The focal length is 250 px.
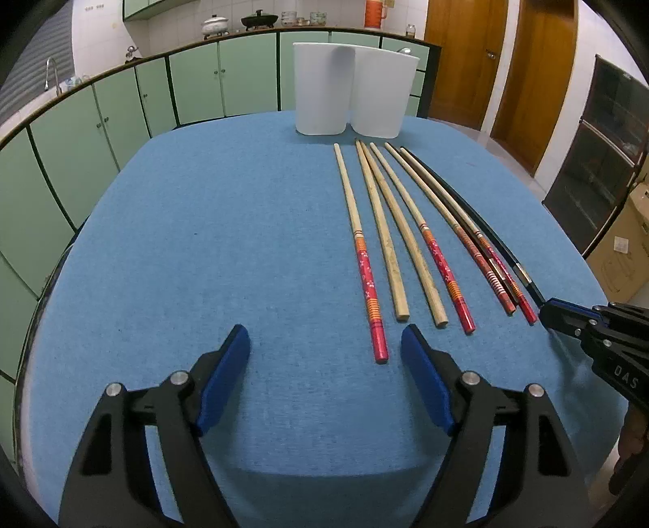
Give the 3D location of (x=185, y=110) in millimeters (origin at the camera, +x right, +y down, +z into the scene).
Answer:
(-1214, -1346, 1587)

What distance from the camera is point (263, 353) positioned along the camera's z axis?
116mm

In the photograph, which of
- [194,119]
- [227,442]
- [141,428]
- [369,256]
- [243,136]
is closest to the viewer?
[141,428]

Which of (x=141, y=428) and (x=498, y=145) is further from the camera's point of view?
(x=498, y=145)

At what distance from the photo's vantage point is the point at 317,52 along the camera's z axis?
194 millimetres

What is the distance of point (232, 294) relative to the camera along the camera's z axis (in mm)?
137

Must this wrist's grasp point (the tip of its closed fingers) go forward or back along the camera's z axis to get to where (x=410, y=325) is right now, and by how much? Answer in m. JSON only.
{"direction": "back", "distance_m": 0.019}

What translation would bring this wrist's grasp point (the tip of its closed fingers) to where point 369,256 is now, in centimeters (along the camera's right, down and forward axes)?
(2.8, -4.2, 2.9)

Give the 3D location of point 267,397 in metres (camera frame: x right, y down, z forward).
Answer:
(-0.027, 0.060, 0.102)

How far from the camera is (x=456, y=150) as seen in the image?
0.301 meters

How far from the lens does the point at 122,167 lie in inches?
43.14

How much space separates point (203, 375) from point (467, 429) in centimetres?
8.4

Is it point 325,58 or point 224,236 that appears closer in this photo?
point 224,236

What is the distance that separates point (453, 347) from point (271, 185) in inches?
7.36

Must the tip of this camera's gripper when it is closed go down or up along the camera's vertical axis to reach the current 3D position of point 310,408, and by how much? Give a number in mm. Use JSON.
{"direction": "down", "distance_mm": 29}

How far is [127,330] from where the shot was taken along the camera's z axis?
114mm

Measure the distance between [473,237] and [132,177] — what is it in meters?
0.379

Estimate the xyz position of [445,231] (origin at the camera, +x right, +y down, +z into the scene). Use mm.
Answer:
(95, -28, 180)

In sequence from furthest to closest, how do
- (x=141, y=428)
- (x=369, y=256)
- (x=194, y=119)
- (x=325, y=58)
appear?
(x=194, y=119) > (x=325, y=58) > (x=369, y=256) > (x=141, y=428)

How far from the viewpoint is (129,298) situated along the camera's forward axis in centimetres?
12.9

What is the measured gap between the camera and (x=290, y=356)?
116 mm

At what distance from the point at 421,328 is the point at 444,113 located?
2.863 m

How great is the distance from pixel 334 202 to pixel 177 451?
186 millimetres

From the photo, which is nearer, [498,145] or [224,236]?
[224,236]

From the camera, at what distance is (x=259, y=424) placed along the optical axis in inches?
3.67

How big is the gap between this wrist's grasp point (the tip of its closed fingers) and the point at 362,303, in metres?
0.026
